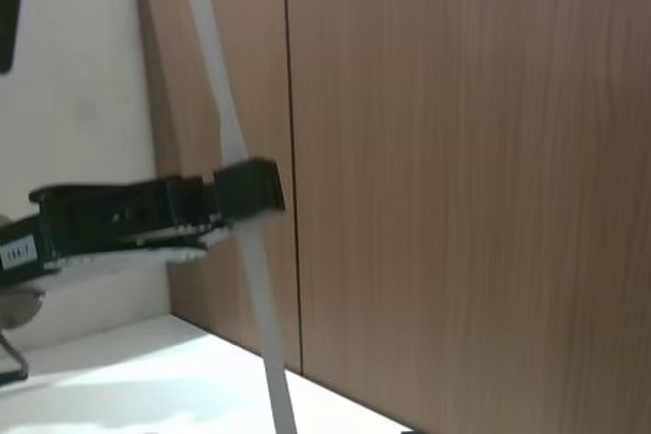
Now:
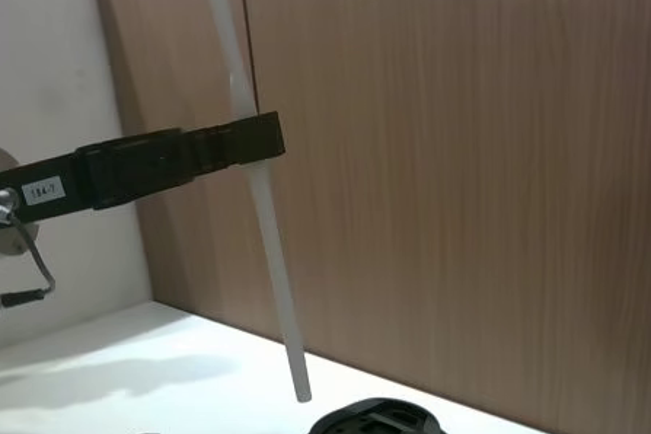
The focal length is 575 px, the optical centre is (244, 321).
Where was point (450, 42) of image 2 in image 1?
[494, 103]
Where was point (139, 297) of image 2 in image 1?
[157, 310]
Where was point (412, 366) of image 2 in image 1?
[428, 414]
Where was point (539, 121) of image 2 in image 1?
[579, 193]
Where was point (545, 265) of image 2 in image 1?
[573, 335]
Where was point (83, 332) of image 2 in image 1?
[99, 343]
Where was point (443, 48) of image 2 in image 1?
[486, 107]
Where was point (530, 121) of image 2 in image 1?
[570, 191]
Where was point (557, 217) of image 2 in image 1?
[589, 290]
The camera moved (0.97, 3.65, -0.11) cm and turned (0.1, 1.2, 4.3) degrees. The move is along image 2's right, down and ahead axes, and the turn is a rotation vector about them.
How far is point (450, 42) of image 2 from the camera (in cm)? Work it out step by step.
In image 1: (494, 103)
Lens distortion: small
Corrected for the turn = (494, 103) rotated by (-0.1, -1.2, -4.3) degrees = (463, 88)
Disparity in y = 88 - 42 = 46 px
Pixels from centre = 88 - 321 = -233 px
Depth = (focal length * move down - pixels from centre * move ahead) / disparity = (575 * 3.65 - (-233) * (-0.11)) / 46 = (2098.75 - 25.63) / 46 = 2073.12 / 46 = 45.1 cm
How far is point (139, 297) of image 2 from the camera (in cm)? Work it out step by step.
In image 1: (157, 310)
Lens distortion: small
Corrected for the turn = (157, 310) rotated by (-0.1, -1.2, -4.3) degrees = (144, 318)
Disparity in y = 318 - 297 = 21 px
Pixels from centre = 318 - 321 = -3 px
Depth = (focal length * move down - pixels from centre * move ahead) / disparity = (575 * 3.65 - (-3) * (-0.11)) / 21 = (2098.75 - 0.33) / 21 = 2098.42 / 21 = 99.9 cm
